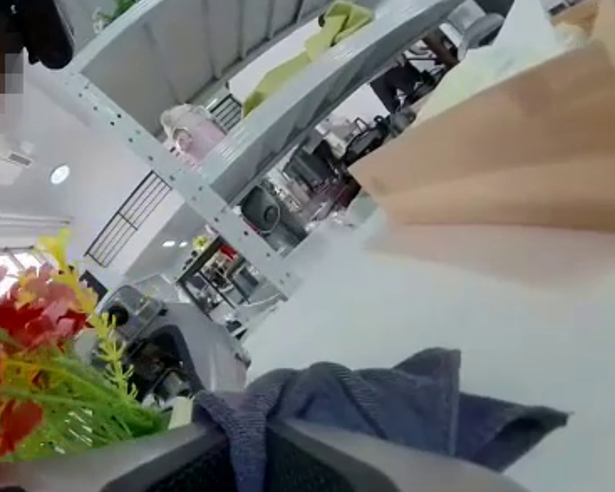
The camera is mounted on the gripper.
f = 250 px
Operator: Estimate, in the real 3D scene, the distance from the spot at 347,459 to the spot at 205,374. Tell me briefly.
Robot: The real-world distance between the spot at 347,459 and the spot at 205,374 is approximately 10.0 centimeters.
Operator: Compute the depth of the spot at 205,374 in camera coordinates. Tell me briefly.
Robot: The depth of the spot at 205,374 is 12.7 centimeters.
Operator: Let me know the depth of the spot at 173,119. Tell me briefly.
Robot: The spot at 173,119 lies at roughly 49.5 centimeters from the camera.
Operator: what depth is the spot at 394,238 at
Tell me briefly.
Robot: The distance between the lens and the spot at 394,238 is 27.1 centimeters.
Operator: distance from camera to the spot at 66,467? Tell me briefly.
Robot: Relative to the camera, the spot at 66,467 sits at a depth of 3.5 centimeters.
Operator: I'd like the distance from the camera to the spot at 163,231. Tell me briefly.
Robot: The z-distance from the camera to the spot at 163,231 is 644.3 centimeters.
